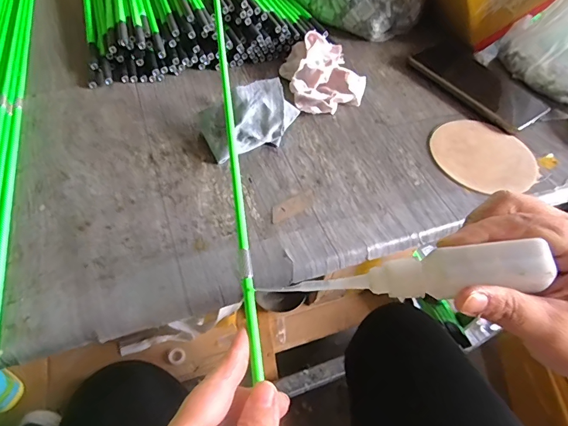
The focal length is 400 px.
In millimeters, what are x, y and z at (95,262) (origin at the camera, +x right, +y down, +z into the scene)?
(-145, 38, 305)

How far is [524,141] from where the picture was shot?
422 mm

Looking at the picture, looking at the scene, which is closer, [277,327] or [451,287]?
[451,287]

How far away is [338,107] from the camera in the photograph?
0.443m

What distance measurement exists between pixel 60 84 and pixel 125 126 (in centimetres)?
10.5

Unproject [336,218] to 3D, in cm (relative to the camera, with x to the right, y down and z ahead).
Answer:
(4.6, 0.5, 34.9)

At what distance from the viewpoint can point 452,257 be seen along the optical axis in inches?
7.69

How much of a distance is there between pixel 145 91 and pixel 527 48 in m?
0.464

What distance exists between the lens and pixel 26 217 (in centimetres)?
32.4

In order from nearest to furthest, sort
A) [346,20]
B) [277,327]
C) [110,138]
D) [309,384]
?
[110,138] < [346,20] < [309,384] < [277,327]

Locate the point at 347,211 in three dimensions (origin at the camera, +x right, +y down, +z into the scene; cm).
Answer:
(5.7, -0.1, 35.4)

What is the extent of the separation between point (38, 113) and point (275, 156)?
0.794 ft

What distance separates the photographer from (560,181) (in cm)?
39.2

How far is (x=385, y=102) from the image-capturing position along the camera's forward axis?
451mm

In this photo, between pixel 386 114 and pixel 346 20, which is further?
pixel 346 20

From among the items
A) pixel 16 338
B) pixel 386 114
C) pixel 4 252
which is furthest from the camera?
pixel 386 114

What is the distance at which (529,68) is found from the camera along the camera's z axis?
479 mm

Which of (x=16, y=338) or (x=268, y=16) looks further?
(x=268, y=16)

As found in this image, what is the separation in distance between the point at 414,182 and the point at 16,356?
13.70 inches

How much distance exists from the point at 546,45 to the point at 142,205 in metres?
0.508

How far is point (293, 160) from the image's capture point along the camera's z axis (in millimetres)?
387

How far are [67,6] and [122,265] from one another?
0.402 m

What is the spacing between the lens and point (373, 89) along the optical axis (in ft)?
1.516
